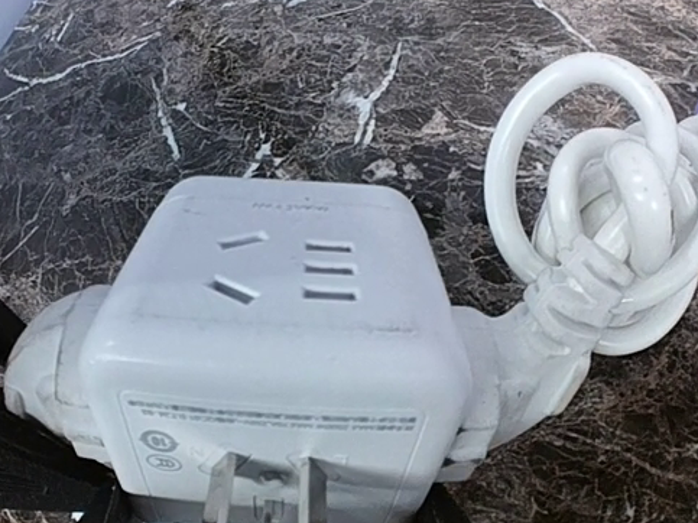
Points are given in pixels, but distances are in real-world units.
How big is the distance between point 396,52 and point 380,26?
0.025 metres

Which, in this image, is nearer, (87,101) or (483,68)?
(483,68)

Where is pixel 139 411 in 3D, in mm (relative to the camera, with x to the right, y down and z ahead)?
(-29, 21, 62)

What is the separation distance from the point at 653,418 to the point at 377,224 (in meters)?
0.152

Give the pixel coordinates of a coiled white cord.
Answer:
(612, 194)

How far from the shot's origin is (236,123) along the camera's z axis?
0.269 m

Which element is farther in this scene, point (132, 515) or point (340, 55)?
point (340, 55)

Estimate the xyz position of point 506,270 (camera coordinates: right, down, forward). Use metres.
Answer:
(0.065, 0.004, 0.198)

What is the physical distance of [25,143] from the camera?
0.337m

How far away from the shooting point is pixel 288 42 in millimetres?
281

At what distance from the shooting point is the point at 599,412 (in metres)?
0.169

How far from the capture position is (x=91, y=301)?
0.079 m

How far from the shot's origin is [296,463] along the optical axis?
68 millimetres

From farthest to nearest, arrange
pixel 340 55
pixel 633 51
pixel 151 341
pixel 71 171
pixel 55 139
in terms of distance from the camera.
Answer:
pixel 55 139
pixel 71 171
pixel 340 55
pixel 633 51
pixel 151 341

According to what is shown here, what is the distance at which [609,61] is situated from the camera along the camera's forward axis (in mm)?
80

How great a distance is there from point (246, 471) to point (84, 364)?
0.095ft

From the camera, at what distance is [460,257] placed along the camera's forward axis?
8.12 inches

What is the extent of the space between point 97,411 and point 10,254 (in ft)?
1.014
